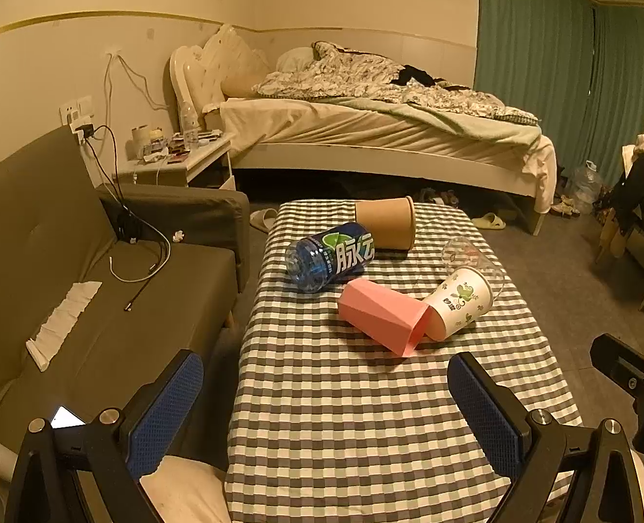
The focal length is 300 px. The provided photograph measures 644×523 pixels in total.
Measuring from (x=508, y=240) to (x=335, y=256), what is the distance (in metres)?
1.50

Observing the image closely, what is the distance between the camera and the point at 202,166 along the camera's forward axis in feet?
3.58

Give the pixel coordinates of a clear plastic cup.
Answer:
(473, 259)

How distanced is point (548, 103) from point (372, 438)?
3581 millimetres

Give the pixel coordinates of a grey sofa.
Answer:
(43, 276)

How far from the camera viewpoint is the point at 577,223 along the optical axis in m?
1.73

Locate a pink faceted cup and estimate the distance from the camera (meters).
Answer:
[381,314], 0.301 meters

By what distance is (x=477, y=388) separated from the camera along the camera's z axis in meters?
0.08

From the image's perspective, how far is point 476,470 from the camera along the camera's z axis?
7.99 inches

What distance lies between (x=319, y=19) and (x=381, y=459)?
9.900ft

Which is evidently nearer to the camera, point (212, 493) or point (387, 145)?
point (212, 493)

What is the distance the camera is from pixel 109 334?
1.812 feet

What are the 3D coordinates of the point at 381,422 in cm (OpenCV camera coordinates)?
(5.8, 15.5, 25.5)

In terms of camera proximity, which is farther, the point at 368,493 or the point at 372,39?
the point at 372,39

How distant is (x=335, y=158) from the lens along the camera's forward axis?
1415 mm

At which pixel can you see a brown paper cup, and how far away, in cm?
[386,222], 43.0 cm

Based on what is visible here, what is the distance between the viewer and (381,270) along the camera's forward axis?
437 mm

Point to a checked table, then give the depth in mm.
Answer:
[383, 421], 255 mm

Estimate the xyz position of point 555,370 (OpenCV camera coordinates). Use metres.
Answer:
(0.300, 0.138, 0.277)

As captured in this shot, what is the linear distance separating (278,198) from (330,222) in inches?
48.41

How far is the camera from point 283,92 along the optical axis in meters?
1.37

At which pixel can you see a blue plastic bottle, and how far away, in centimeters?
(330, 256), 37.0 centimeters

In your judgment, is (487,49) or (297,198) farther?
(487,49)
